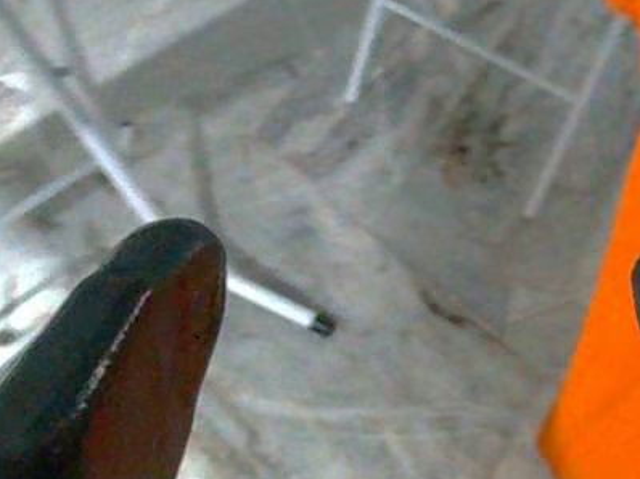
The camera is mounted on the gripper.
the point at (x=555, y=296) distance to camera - 877 mm
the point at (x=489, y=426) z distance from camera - 795 mm
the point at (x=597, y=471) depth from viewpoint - 665 mm
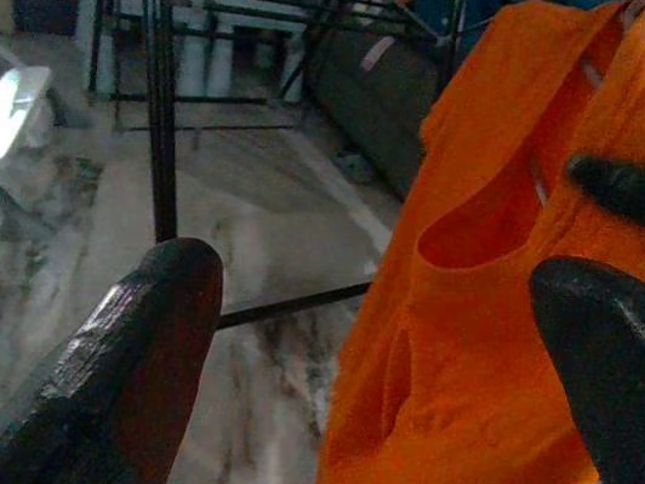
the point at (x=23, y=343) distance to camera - 829 mm
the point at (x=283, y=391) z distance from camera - 913 mm
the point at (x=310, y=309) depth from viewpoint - 1060 mm
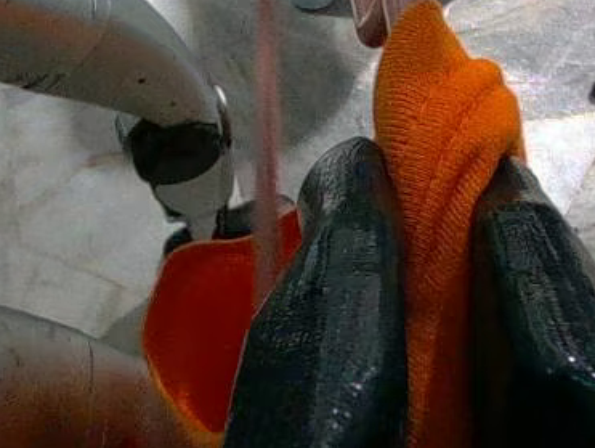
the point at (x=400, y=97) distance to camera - 79 mm
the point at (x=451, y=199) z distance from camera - 73 mm
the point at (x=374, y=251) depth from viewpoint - 64 mm
